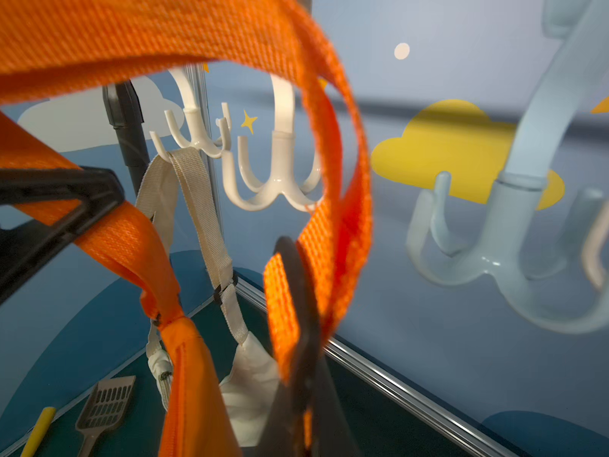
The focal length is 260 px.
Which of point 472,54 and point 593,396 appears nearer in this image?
point 472,54

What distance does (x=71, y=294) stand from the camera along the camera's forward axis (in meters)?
0.579

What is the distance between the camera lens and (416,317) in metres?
0.537

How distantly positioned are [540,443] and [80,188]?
72.8 cm

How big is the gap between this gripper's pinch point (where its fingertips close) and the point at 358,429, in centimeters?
62.1

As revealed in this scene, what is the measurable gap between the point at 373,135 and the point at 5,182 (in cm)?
45.5

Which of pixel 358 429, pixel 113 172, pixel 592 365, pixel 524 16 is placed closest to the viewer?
pixel 113 172

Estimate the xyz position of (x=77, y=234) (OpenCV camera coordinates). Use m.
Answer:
(-0.102, 0.002, 0.111)

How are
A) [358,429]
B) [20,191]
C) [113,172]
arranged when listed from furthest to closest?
[358,429]
[113,172]
[20,191]

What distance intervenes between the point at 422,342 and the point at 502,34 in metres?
0.502

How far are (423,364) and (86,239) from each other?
0.631m

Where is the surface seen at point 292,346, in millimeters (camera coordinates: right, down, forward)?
(-4, 35, 83)

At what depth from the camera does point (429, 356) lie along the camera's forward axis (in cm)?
55.0

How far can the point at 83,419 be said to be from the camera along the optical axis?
0.565 metres

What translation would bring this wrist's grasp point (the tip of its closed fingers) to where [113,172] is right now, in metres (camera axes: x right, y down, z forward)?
(-0.093, -0.073, 0.022)

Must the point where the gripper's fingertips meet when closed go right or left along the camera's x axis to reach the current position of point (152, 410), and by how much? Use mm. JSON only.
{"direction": "left", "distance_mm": 358}

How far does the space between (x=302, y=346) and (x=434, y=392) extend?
2.088ft

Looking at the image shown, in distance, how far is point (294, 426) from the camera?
0.063 meters

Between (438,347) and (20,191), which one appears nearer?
(20,191)

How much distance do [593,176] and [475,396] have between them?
413 mm

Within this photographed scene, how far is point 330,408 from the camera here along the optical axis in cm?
6.7

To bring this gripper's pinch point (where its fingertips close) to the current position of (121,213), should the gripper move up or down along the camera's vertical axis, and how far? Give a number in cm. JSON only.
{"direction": "up", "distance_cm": 5.5}

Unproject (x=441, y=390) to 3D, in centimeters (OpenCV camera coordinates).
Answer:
(28.7, 31.8, 56.1)

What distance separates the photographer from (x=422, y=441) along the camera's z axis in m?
0.571

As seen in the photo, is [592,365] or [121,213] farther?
[592,365]

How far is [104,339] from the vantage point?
0.665 meters

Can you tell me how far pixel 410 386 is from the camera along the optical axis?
1.979 feet
